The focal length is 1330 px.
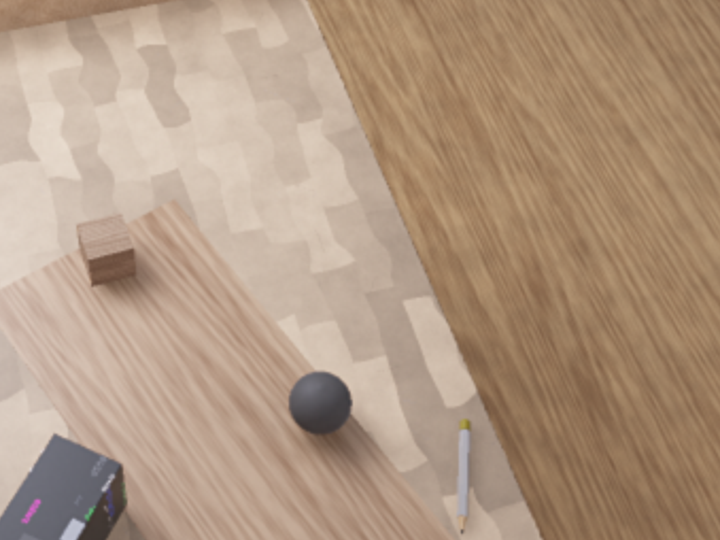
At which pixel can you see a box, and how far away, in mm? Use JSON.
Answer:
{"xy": [52, 532], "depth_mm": 1036}

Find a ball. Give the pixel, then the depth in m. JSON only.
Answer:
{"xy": [319, 402], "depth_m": 1.153}

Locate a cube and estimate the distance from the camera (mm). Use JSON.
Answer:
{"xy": [107, 249], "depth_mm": 1238}

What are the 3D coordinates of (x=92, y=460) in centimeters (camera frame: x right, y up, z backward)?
(-22.0, -15.6, -107.5)

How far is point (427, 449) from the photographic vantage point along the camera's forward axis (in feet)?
3.929

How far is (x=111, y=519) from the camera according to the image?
1.109 m

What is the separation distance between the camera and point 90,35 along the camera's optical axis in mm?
1459

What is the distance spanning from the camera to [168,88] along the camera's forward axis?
1.423 m

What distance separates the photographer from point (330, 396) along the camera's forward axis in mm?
1156

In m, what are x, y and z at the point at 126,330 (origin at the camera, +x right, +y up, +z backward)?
(-0.221, -0.057, -1.241)

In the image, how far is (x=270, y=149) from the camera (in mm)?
1384

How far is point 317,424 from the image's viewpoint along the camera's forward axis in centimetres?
115.9

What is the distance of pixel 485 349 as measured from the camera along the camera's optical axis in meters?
2.058
